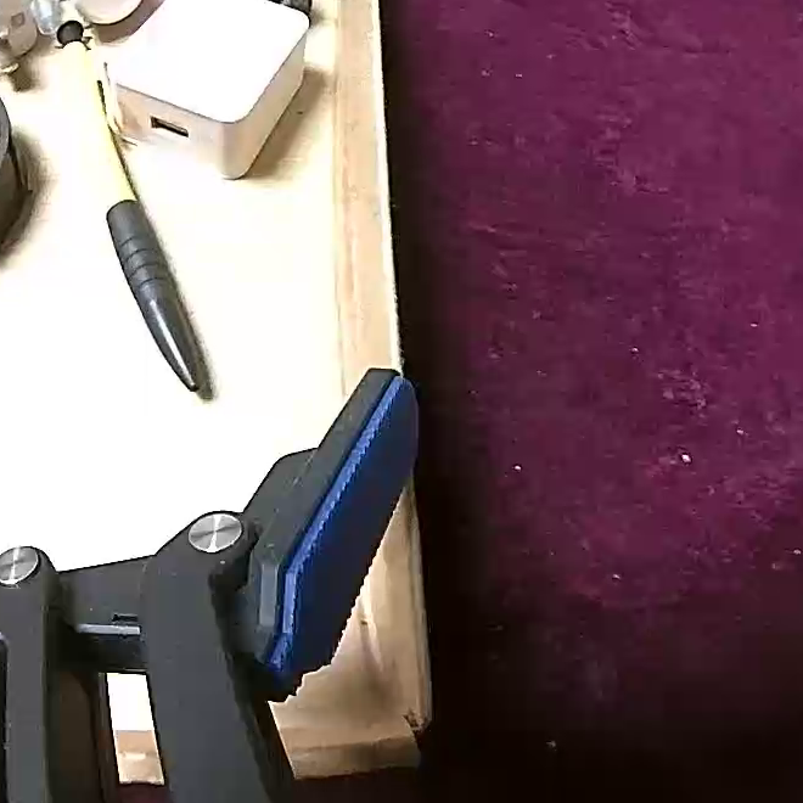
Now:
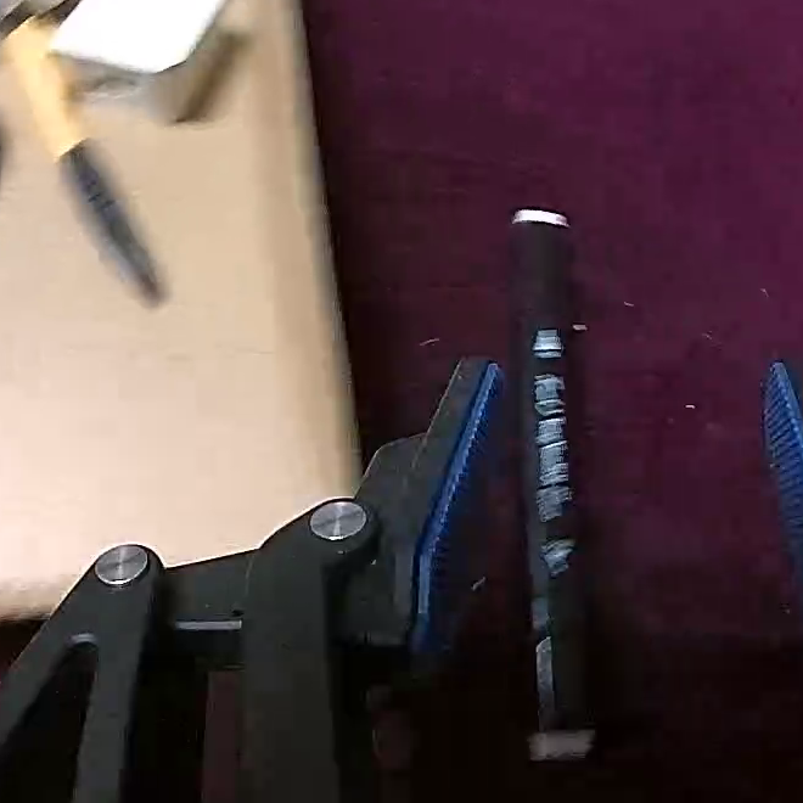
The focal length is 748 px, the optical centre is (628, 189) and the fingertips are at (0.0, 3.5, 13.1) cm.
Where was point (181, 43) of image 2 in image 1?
[250, 84]
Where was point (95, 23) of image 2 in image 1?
[154, 53]
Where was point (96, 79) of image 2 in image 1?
[154, 117]
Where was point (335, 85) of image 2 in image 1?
[424, 145]
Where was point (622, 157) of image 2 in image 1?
[740, 253]
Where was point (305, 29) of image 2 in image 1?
[386, 76]
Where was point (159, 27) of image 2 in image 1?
[225, 64]
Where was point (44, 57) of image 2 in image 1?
[97, 84]
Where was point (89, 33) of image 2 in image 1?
[146, 64]
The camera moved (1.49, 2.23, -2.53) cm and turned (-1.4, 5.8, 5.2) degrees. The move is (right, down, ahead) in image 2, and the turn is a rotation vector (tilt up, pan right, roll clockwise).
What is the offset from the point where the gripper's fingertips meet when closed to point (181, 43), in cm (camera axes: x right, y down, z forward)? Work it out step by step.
Match in image 1: (250, 84)
Lens distortion: too large to triangulate
Depth by eye ≈ 18.7 cm
Right of the camera ≈ -13.0 cm
Down from the camera ≈ -4.3 cm
From the fingertips = (right, down, depth) − fingertips = (-13.0, -4.3, 18.7) − (0.0, 3.5, 13.1) = (-13.0, -7.8, 5.6) cm
Between the fingers? no
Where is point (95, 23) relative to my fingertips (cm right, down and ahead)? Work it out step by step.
Match in image 1: (154, 53)
Lens distortion: too large to triangulate
Depth by eye ≈ 17.7 cm
Right of the camera ≈ -15.9 cm
Down from the camera ≈ -4.9 cm
From the fingertips = (right, down, depth) − fingertips = (-15.9, -4.9, 17.7) − (0.0, 3.5, 13.1) = (-15.9, -8.4, 4.6) cm
Between the fingers? no
